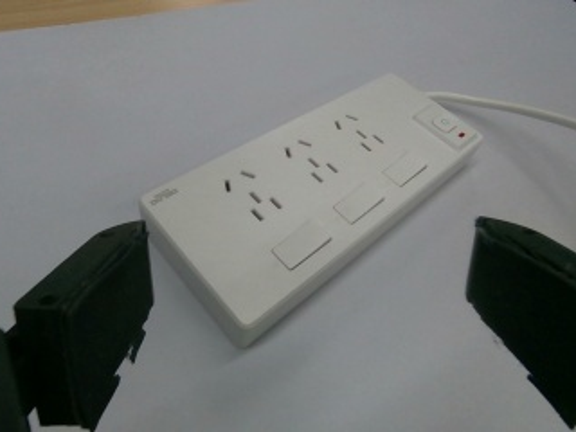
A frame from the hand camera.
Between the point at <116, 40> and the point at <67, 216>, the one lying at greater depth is the point at <116, 40>.
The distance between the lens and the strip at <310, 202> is 20.7 cm.
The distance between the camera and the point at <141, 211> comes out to 18.9 cm.
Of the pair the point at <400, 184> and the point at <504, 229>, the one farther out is the point at <400, 184>.
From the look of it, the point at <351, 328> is 19.6 cm from the camera.
